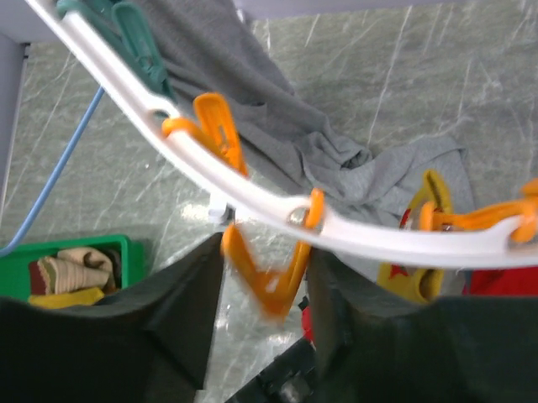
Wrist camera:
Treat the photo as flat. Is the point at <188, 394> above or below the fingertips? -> The point at <188, 394> appears below the fingertips in the photo.
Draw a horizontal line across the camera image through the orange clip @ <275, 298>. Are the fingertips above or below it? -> The fingertips appear above the orange clip @ <275, 298> in the camera image.
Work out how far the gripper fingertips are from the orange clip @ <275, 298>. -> 1in in a straight line.
